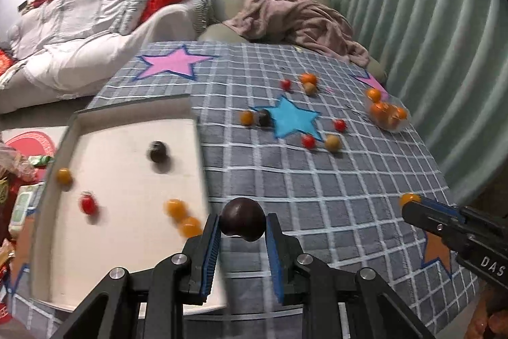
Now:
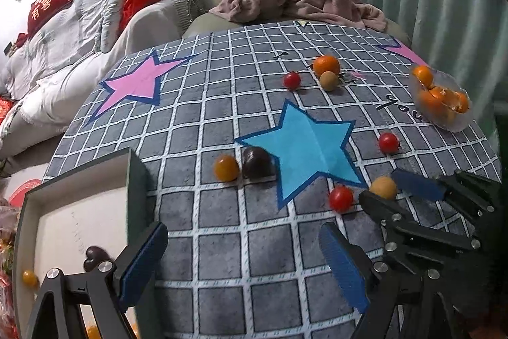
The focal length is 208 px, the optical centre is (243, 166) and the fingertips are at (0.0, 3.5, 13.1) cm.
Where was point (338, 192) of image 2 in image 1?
[307, 140]
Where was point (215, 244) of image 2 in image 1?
[240, 150]
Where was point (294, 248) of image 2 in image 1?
[282, 158]
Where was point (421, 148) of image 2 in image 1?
[363, 134]
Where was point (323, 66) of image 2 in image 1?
[307, 79]
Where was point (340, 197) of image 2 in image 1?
[309, 142]
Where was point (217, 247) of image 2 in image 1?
[242, 152]
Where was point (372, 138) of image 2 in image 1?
[330, 122]
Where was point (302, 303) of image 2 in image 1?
[287, 185]
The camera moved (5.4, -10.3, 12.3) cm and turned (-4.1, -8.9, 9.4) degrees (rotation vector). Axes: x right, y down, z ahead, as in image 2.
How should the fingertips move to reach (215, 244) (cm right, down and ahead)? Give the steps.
In image 1: (240, 150)
Lens distortion: small
Without the rotation = (240, 150) rotated by (4.1, 8.9, -9.4) degrees = (269, 133)
Disparity in y = 133 - 244 = -111 px
Pixels from centre = 133 - 166 = -33 px
Depth = (focal length * move down - pixels from centre * move ahead) / disparity = (208 * (-10.3) - (-33) * 12.3) / (-111) = (-2142.4 - (-405.9)) / (-111) = -1736.5 / (-111) = 15.6 cm
Right of the camera ~ -2.2 cm
Down from the camera ~ 6.2 cm
Offset = (right, down, depth) - fingertips = (-2.2, 6.2, 15.6) - (0.0, 3.5, 13.1) = (-2.2, 2.7, 2.5) cm
Between the fingers? no
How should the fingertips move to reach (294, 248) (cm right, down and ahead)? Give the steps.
In image 1: (282, 158)
Lens distortion: small
Without the rotation = (282, 158) rotated by (4.1, 8.9, -9.4) degrees = (314, 133)
Disparity in y = 133 - 248 = -115 px
Pixels from centre = 133 - 166 = -33 px
Depth = (focal length * move down - pixels from centre * move ahead) / disparity = (208 * (-10.3) - (-33) * 12.3) / (-115) = (-2142.4 - (-405.9)) / (-115) = -1736.5 / (-115) = 15.1 cm
Right of the camera ~ 4.0 cm
Down from the camera ~ 6.4 cm
Offset = (right, down, depth) - fingertips = (4.0, 6.4, 15.1) - (0.0, 3.5, 13.1) = (4.0, 2.9, 2.0) cm
Between the fingers? no
